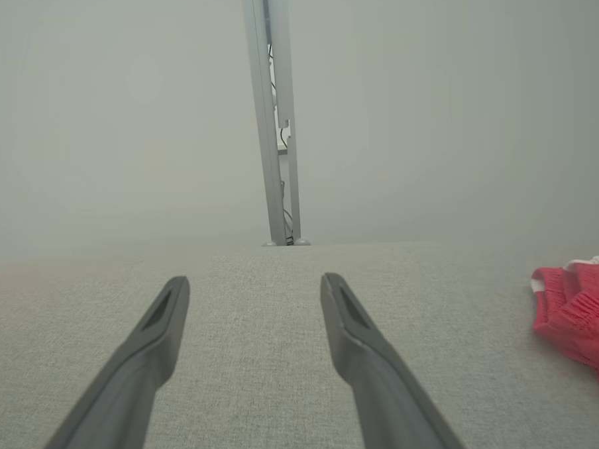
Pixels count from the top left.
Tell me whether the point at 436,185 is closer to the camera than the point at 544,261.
Nope.

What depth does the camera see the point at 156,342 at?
The estimated depth of the point at 156,342 from the camera is 72 mm.

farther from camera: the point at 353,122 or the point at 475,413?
Between the point at 353,122 and the point at 475,413, the greater distance from the camera belongs to the point at 353,122.

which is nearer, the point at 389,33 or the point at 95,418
Between the point at 389,33 and the point at 95,418, the one that comes first in depth is the point at 95,418.

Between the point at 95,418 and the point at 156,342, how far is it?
Measured in 3D, the distance from the point at 156,342 to the point at 95,418 is 22 mm.

